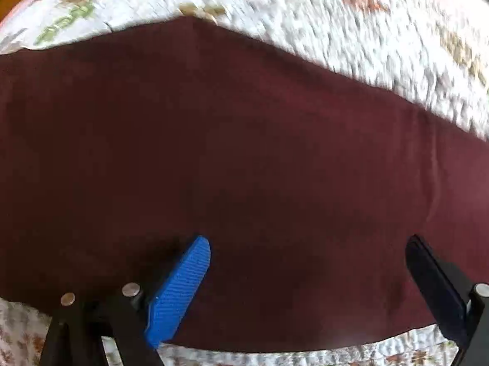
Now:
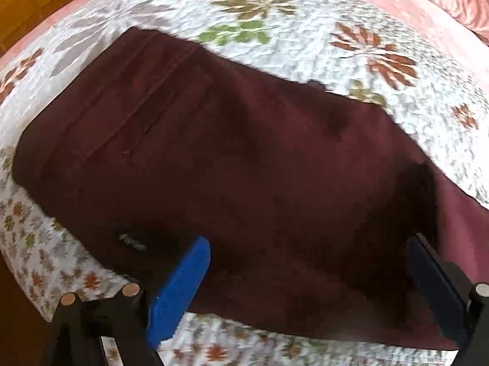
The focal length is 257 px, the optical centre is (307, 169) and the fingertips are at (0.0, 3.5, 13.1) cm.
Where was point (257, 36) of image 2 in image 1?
[82, 13]
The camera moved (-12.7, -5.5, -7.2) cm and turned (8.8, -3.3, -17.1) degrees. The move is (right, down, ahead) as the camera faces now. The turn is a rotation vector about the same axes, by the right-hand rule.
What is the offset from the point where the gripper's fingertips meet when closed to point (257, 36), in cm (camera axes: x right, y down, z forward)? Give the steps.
Same point in image 1: (82, 13)
Lens distortion: too large to triangulate
Depth by eye ≈ 28.2 cm
Right of the camera ≈ -6.3 cm
Down from the camera ≈ -16.6 cm
From the fingertips = (right, down, depth) - fingertips = (-6.3, -16.6, 28.2) - (0.0, 3.5, 13.1) = (-6.3, -20.1, 15.1) cm
Is that point where the fingertips would close? no
